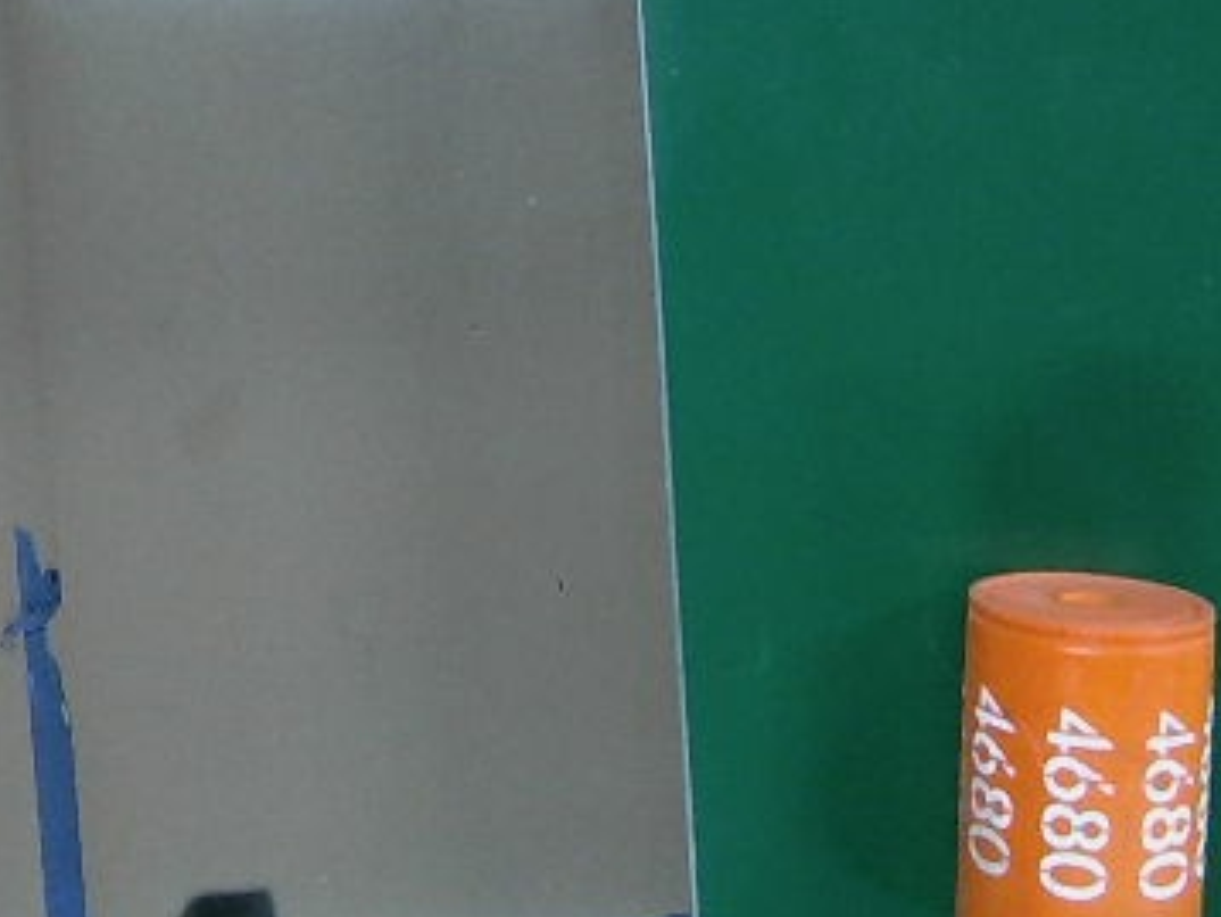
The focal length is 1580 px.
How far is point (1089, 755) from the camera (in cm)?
27.4
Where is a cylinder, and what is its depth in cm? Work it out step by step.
Pixel: (1086, 683)
Endpoints: (958, 810), (1204, 821)
Apparent span = √((1204 - 958)² + (821 - 810)²) = 246 px
Real span ≈ 4.3 cm
Depth = focal length × real span / apparent span = 1580 × 4.3 / 246 = 27.6 cm
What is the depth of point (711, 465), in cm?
31.4
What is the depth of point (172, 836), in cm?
39.9
